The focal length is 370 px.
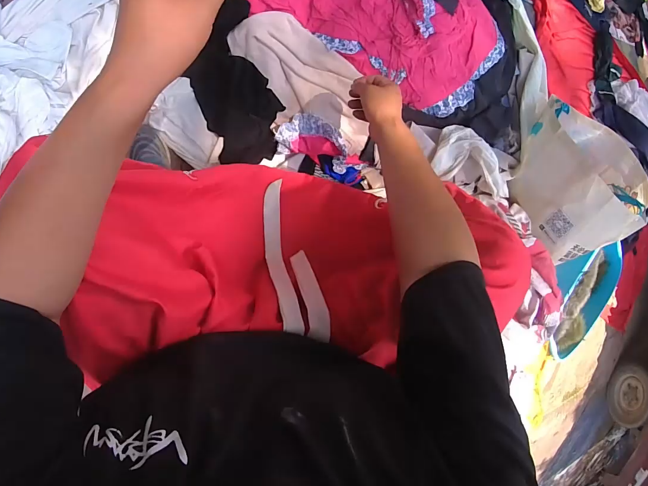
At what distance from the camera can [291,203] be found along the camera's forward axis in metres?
0.622

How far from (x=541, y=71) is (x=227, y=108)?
877 millimetres

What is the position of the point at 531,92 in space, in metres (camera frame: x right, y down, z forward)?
(0.595, -0.382, 0.819)

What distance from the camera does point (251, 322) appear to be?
0.446m

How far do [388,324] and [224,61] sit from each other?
22.33 inches

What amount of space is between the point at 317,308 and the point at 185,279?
0.179 m

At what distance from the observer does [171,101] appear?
68.1cm

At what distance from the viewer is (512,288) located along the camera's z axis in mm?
446

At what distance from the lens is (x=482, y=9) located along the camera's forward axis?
2.116 feet

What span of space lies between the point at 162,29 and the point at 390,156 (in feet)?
1.149

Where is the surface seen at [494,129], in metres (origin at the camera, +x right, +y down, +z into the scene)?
(0.447, -0.269, 0.817)

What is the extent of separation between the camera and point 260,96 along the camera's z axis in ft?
2.260

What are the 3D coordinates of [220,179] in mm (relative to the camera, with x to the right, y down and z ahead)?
(-152, -95, 518)

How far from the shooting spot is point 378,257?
54.4 cm

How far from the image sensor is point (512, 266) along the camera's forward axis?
448 millimetres

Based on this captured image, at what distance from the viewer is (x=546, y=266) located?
2.316 ft
